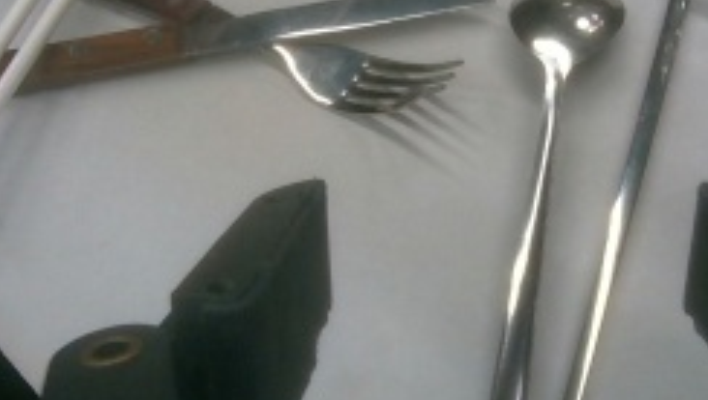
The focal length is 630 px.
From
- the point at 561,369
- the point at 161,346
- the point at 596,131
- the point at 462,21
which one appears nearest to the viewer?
the point at 161,346

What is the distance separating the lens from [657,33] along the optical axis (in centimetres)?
19.2

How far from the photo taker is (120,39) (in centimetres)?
23.1

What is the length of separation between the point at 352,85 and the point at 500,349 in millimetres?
97

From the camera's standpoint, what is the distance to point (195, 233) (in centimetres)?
20.0

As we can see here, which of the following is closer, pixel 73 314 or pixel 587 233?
pixel 587 233

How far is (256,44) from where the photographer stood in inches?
8.68

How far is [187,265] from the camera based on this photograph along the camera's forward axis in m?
0.196

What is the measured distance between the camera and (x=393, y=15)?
0.211 m

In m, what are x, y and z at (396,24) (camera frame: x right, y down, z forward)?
(0.015, -0.061, 0.218)

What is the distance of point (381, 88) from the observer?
0.204 metres

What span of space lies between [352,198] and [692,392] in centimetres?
10.7

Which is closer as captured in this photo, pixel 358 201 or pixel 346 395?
pixel 346 395

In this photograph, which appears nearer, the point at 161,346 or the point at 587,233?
the point at 161,346

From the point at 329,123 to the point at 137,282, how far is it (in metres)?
0.074

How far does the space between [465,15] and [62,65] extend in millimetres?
140

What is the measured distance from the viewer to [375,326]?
0.173 metres

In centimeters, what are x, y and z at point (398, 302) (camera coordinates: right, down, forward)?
(1.3, 2.8, 17.4)

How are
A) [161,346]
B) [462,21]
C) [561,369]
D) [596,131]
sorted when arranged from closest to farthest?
1. [161,346]
2. [561,369]
3. [596,131]
4. [462,21]

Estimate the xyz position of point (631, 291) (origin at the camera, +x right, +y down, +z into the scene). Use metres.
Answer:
(0.073, 0.024, 0.159)

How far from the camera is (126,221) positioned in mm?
208

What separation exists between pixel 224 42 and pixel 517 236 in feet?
0.395

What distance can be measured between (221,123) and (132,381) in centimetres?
15.9
